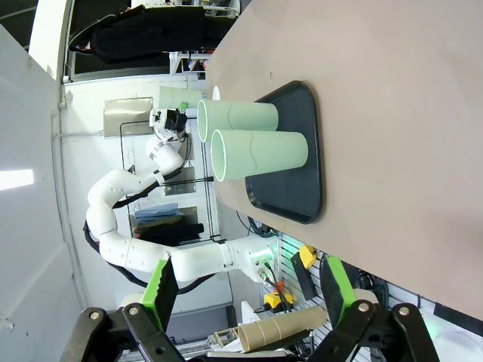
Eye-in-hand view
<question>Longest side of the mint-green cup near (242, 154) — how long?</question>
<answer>approximately 172 mm</answer>
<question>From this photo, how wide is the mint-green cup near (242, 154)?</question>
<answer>approximately 71 mm</answer>
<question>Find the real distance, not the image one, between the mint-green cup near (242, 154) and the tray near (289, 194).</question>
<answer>approximately 177 mm</answer>
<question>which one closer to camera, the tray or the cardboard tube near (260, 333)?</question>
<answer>the tray</answer>
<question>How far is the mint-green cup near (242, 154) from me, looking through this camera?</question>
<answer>approximately 425 mm</answer>
